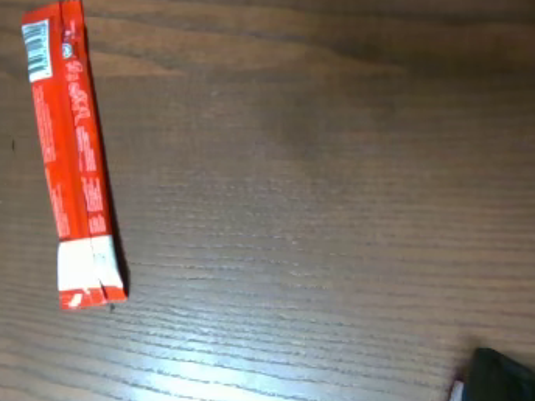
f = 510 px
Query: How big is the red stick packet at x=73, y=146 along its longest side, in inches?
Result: 6.2 in.
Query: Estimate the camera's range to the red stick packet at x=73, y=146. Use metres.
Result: 0.253 m.
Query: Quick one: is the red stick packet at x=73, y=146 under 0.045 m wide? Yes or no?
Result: Yes.
